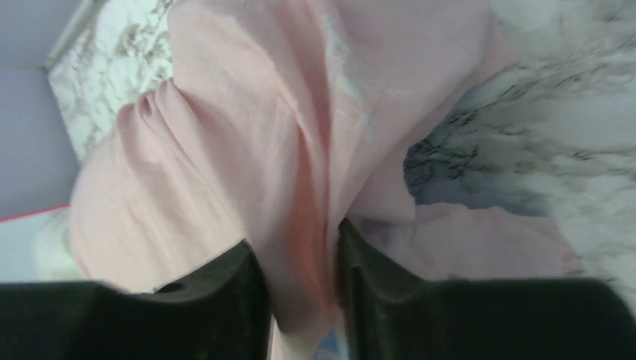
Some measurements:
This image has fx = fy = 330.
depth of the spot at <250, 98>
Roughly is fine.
It's about 157 mm away.
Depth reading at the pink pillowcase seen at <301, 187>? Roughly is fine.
I'd say 136 mm.
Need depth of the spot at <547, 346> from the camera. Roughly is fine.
Roughly 29 mm from the viewpoint.
